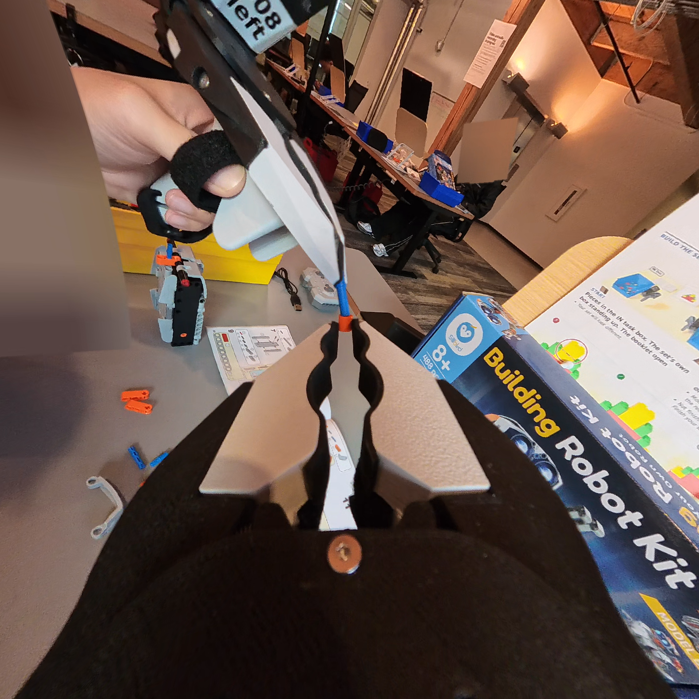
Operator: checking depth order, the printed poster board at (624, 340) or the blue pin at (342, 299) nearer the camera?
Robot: The blue pin, it seems.
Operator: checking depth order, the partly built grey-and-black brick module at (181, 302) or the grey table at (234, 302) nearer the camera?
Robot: The partly built grey-and-black brick module, it seems.
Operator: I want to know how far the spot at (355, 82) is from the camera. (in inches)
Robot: 157.4 in or so.
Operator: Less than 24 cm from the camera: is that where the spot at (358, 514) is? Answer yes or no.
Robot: no
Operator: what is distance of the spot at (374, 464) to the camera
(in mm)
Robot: It's roughly 71 mm from the lens.
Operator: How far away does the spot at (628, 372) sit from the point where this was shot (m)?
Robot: Around 0.316 m.
